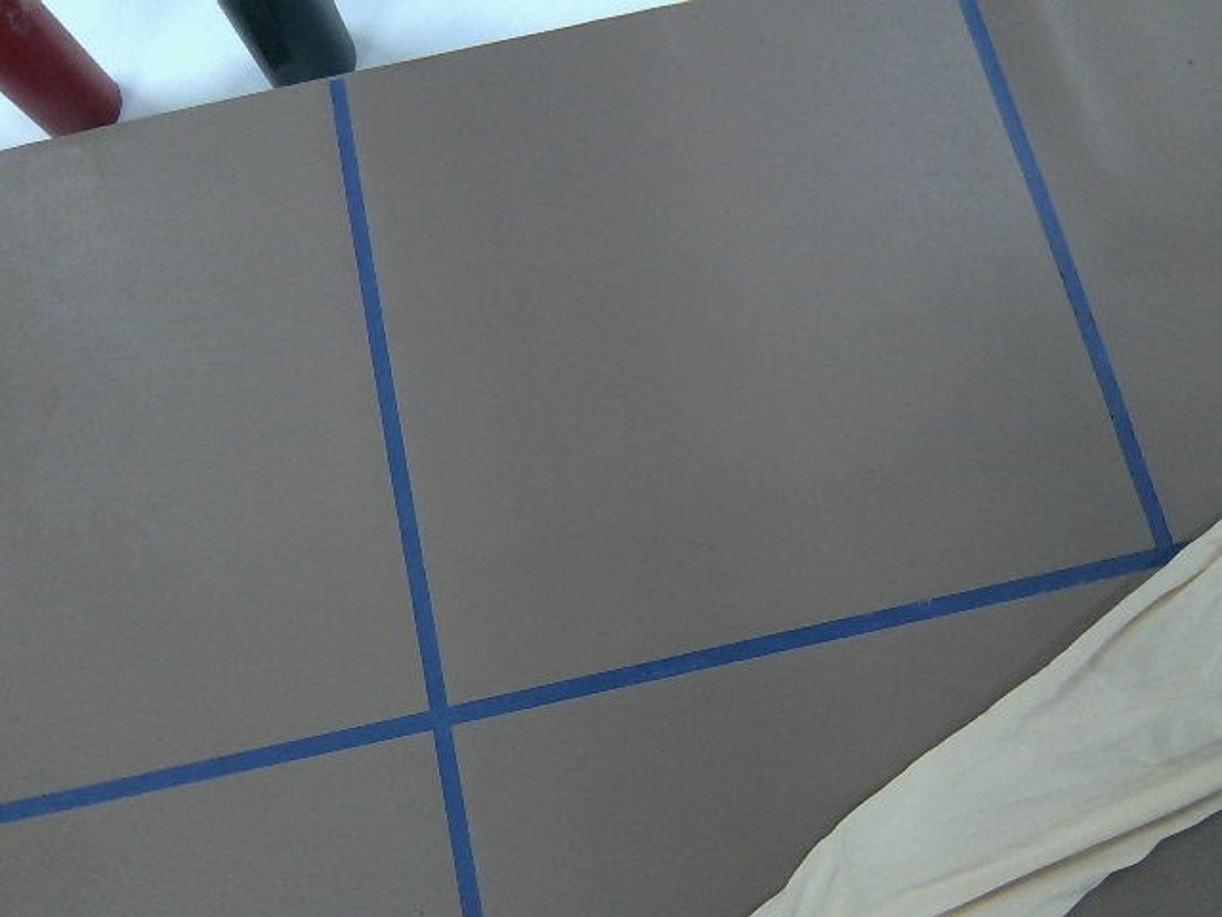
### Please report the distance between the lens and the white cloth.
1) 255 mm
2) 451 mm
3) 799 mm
2

